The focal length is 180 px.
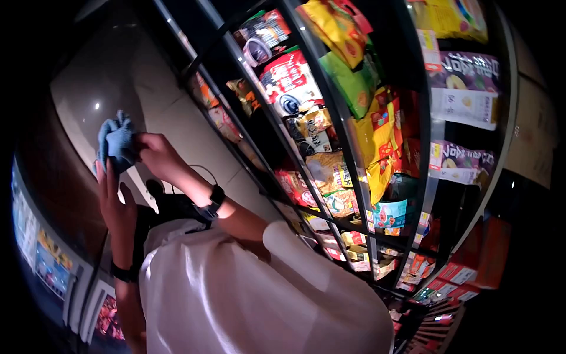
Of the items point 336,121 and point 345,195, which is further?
point 345,195

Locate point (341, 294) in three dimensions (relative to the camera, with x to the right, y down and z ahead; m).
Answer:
(0.067, 0.133, 0.196)

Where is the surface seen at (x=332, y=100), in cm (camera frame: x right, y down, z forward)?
(12.8, -26.2, 47.9)

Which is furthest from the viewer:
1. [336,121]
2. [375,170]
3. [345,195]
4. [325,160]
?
[345,195]

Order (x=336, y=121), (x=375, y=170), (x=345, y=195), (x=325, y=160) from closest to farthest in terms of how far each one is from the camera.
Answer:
(x=336, y=121)
(x=375, y=170)
(x=325, y=160)
(x=345, y=195)

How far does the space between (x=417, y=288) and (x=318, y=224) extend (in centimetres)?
118.2

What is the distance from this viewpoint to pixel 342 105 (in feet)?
1.57

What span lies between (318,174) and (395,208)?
0.43 m

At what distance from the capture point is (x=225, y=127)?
1.08 meters

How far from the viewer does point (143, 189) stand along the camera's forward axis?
935 mm

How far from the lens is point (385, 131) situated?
56.5 centimetres

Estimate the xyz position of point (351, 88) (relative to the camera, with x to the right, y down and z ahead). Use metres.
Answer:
(0.186, -0.300, 0.454)

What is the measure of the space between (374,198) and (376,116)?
0.41 meters

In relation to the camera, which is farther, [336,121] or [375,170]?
[375,170]

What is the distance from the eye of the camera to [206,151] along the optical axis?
1.10 metres

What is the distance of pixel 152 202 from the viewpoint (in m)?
0.92

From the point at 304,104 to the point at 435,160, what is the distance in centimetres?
49.8

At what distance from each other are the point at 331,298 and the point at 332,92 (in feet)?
1.65

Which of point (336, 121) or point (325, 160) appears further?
point (325, 160)

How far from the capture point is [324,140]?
756 millimetres

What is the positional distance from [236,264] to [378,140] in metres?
0.59

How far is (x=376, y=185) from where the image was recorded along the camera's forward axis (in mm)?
735

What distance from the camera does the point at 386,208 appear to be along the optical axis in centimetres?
80.8
